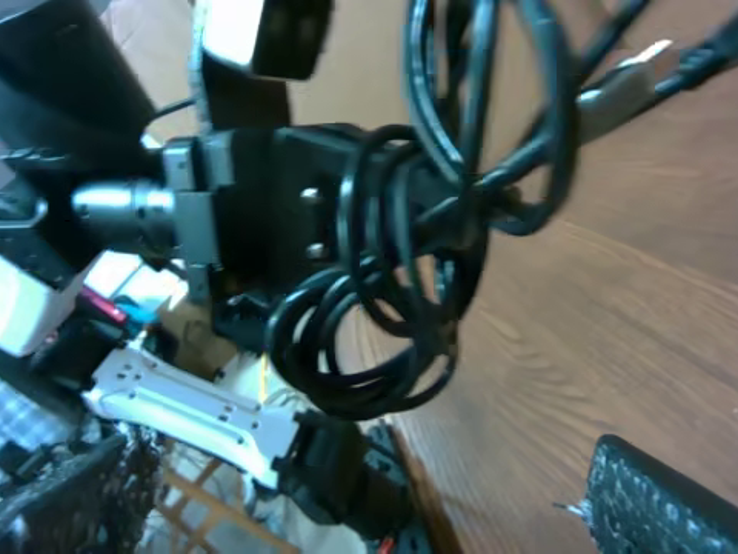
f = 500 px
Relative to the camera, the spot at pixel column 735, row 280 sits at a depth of 443 millimetres.
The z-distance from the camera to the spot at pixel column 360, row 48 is 927 millimetres.
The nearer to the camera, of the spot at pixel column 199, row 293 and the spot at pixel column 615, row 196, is the spot at pixel column 199, row 293.
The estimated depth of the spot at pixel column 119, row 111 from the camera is 218 millimetres.
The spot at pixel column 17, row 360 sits 423 millimetres from the camera.
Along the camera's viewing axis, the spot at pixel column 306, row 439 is 458 millimetres out.
